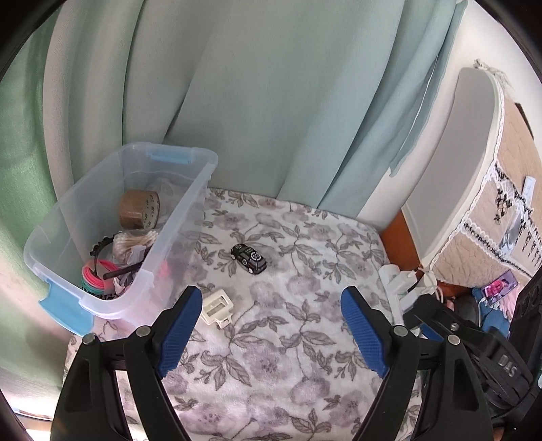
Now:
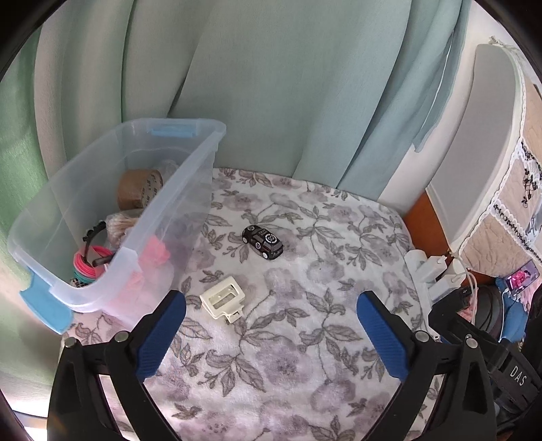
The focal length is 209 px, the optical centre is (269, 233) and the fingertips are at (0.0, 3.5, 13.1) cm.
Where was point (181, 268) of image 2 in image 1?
[178, 281]
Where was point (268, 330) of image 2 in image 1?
[253, 335]
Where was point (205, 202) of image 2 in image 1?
[197, 221]
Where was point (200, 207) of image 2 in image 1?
[194, 226]
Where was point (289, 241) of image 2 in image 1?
[272, 258]
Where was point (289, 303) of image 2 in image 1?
[271, 311]
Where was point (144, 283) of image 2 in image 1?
[152, 295]
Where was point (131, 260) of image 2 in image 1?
[149, 279]
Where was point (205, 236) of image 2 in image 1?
[198, 253]
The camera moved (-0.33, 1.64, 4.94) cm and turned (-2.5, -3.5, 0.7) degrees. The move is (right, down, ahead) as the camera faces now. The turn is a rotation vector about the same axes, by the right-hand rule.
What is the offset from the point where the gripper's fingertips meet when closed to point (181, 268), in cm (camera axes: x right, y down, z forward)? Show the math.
Same point in image 1: (178, 281)
Lens distortion: too large to triangulate
Depth ≈ 28.0 cm
Right of the camera ≈ -12.7 cm
Down from the camera ≈ 5.0 cm
From the fingertips = (right, down, depth) - fingertips = (-12.7, 5.0, 28.0) - (0.0, 3.5, 13.1) = (-12.7, 1.5, 14.9) cm
If I closed now, would that point be between the fingertips? no
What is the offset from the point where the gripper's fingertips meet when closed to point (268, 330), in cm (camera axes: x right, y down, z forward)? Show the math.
Same point in image 1: (253, 335)
Lens distortion: small
With the camera's turn undone = (253, 335) rotated by (2.5, 3.5, -0.7) degrees = (267, 324)
Disparity in y = 324 - 330 = -6 px, too small to triangulate
Depth ≈ 25.2 cm
Right of the camera ≈ -0.2 cm
Down from the camera ≈ 12.7 cm
From the fingertips = (right, down, depth) - fingertips = (-0.2, 12.7, 25.2) - (0.0, 3.5, 13.1) = (-0.2, 9.2, 12.1) cm
If I closed now, would that point be between the fingertips? no
